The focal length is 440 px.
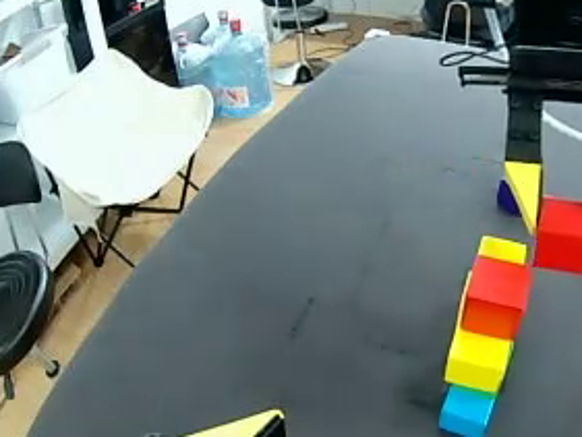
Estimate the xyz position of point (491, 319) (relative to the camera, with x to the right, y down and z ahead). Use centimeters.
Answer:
(9.8, 5.1, 19.6)

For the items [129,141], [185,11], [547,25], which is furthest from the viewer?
[185,11]

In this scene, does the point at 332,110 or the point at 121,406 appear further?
the point at 332,110

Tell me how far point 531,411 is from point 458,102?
44.7 centimetres

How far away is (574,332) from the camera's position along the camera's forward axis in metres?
0.28

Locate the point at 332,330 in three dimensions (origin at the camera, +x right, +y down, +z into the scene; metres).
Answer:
(0.030, 0.087, 0.332)

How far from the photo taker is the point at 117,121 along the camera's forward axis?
132.6cm

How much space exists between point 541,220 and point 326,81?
513 mm

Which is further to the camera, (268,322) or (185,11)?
(185,11)

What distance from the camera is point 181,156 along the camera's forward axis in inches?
51.80

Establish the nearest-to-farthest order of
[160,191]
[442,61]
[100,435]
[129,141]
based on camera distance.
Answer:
[100,435]
[442,61]
[129,141]
[160,191]

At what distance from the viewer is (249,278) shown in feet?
1.27

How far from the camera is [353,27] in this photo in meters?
3.10

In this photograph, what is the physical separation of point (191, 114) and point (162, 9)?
2.179 ft

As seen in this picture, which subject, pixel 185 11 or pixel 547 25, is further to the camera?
pixel 185 11

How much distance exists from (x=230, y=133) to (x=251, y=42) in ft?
1.48

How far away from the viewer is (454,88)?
603 millimetres

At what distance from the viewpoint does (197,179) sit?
185.8 centimetres

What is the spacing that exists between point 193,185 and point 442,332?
151.2cm

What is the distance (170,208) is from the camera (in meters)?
1.65

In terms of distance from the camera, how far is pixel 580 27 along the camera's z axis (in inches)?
7.38

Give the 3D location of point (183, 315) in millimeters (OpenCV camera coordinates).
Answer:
(-98, 80, 370)

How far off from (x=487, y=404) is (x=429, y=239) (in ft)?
0.60
